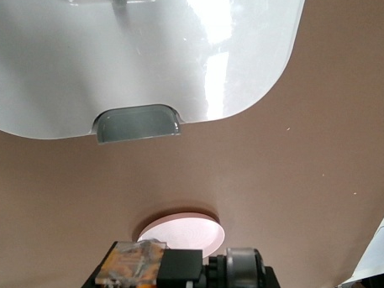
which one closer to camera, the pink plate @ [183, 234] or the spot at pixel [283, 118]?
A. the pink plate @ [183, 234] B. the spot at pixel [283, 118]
B.

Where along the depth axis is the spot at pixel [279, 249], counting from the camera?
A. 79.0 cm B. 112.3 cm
A.

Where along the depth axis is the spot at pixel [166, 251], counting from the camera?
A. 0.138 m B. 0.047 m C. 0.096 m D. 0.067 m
A.

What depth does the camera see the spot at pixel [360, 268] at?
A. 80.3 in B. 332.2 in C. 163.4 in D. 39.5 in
D.

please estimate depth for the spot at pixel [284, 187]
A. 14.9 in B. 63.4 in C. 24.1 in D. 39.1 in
C.

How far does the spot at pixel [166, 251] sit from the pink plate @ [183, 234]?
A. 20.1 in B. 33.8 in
A.

